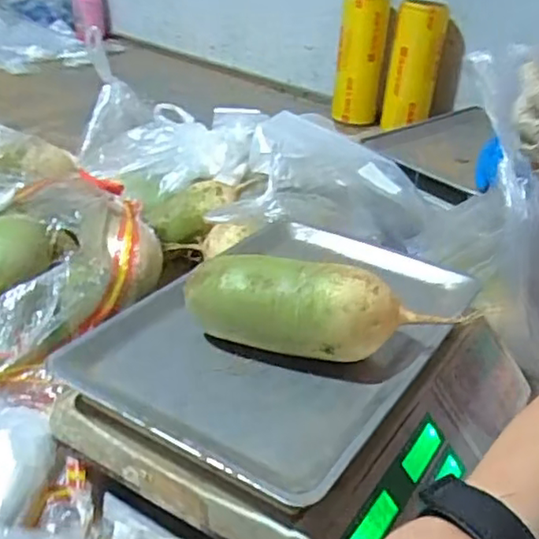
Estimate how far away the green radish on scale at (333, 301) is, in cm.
50.3
